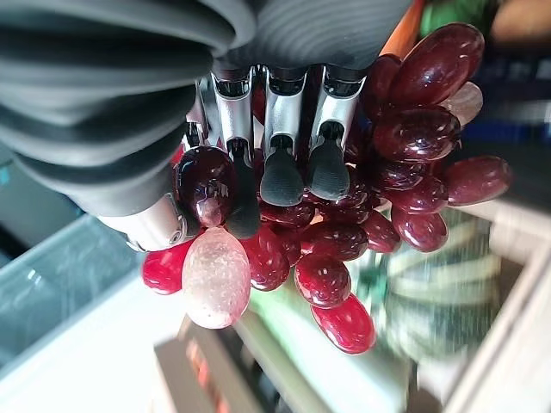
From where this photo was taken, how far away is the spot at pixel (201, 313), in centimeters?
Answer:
9.6cm
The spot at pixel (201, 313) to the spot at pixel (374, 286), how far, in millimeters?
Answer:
333mm
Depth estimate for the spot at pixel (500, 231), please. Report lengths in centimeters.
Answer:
26.6cm
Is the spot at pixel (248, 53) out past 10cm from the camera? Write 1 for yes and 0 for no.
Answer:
0
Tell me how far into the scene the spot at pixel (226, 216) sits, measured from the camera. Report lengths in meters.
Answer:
0.093m
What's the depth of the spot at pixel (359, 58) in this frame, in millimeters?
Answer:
80mm
